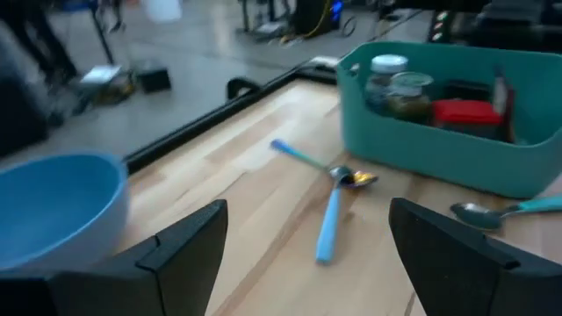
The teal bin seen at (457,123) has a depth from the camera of 32.0 centimeters.
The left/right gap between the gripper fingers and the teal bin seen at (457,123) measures 18.5 centimeters to the right.
